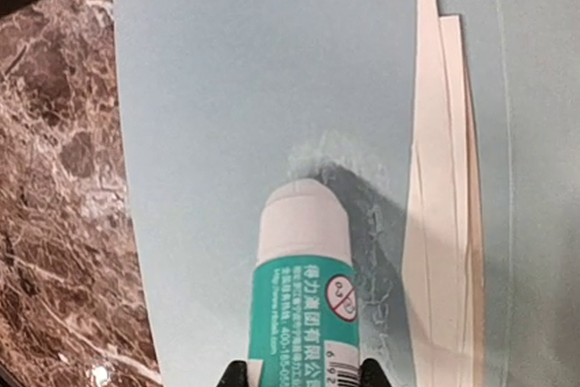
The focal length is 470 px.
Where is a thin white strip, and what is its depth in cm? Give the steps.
Location: (439, 224)
Opposite edges: (409, 182), (477, 180)
Apparent size = sqrt((477 - 409)**2 + (182 - 180)**2) = 68 px
True size ~ 1.7 cm
Depth = focal length * true size / apparent size = 470 * 1.7 / 68 = 11.8 cm
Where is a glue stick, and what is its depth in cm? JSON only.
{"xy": [303, 292], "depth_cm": 8.7}
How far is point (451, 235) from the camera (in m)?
0.109
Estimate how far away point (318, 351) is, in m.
0.079
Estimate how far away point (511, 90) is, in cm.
10.2
